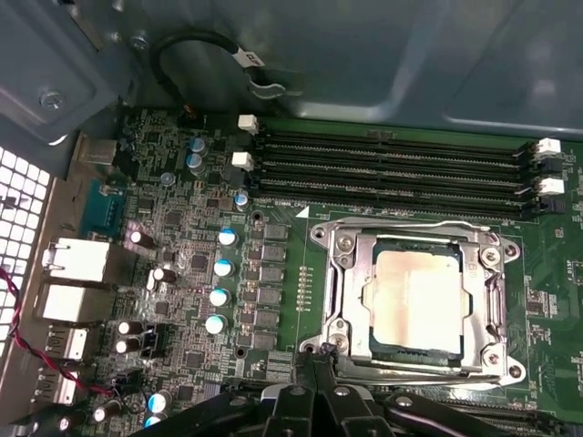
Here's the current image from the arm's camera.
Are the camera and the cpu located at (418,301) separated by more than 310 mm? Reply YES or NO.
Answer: NO
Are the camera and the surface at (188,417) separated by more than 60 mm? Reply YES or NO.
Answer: YES
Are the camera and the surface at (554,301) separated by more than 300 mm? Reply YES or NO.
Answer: NO
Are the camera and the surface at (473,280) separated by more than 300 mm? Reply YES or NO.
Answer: NO
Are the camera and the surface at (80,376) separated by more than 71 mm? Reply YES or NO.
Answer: YES
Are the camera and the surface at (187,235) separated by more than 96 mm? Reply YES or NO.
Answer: YES
